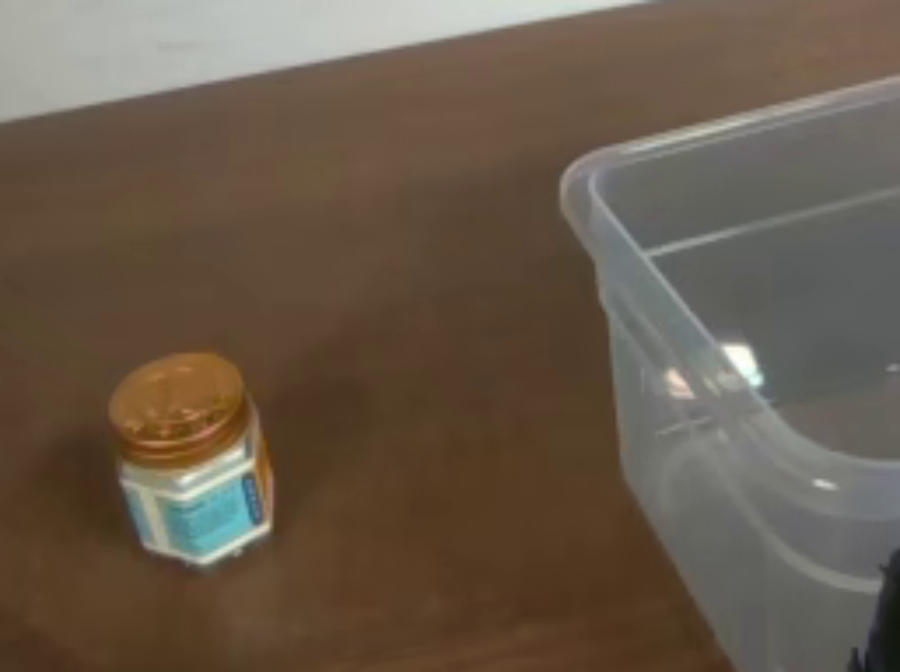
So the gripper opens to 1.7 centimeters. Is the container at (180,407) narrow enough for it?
No
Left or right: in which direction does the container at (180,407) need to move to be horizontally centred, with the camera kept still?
Right
